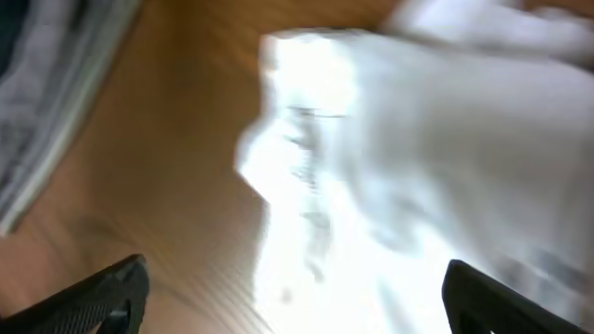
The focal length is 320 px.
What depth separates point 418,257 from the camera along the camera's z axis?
0.196 metres

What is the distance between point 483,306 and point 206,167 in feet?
0.738

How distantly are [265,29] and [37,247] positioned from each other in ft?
1.120

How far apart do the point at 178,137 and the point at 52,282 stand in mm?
226

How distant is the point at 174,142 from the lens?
27.6 cm

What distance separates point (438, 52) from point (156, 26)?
0.241m

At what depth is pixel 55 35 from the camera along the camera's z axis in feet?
0.984

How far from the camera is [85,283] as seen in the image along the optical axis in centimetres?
7.2

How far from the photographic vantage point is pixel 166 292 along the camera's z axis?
0.276m

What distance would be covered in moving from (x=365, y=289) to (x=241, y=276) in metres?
0.098

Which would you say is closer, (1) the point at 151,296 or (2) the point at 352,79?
(2) the point at 352,79

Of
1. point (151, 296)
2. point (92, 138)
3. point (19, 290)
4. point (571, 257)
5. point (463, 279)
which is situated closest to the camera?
point (463, 279)

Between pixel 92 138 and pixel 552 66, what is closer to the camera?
pixel 552 66

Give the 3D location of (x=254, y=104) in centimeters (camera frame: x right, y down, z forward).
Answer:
(-3.3, -4.9, 24.8)

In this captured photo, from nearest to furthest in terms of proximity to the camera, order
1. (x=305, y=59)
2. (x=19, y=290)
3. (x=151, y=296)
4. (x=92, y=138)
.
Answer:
1. (x=305, y=59)
2. (x=151, y=296)
3. (x=92, y=138)
4. (x=19, y=290)

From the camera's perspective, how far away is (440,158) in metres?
0.198

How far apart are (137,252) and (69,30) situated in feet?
0.732

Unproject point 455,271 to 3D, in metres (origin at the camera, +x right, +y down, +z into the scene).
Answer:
(0.046, 0.030, 0.091)

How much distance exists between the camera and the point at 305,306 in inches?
8.96

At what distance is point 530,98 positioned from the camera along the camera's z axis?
18.2 cm

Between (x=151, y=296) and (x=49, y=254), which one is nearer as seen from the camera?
(x=151, y=296)

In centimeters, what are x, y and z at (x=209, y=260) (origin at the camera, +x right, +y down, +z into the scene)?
(-7.2, 7.7, 26.0)

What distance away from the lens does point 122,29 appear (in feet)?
0.988
